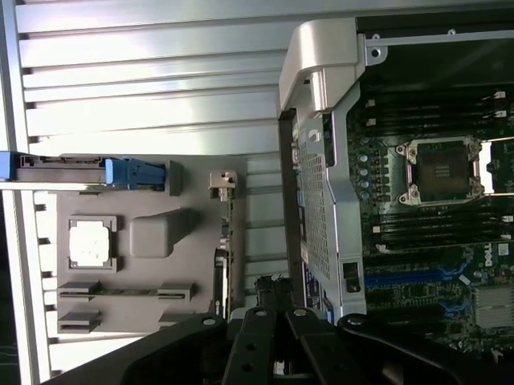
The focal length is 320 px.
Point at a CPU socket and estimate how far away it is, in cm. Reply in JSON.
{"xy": [442, 166], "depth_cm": 35.2}
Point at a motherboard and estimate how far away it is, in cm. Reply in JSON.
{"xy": [430, 152], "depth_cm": 35.0}
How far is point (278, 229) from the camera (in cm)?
37.3
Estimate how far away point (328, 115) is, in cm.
21.8
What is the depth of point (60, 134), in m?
0.370
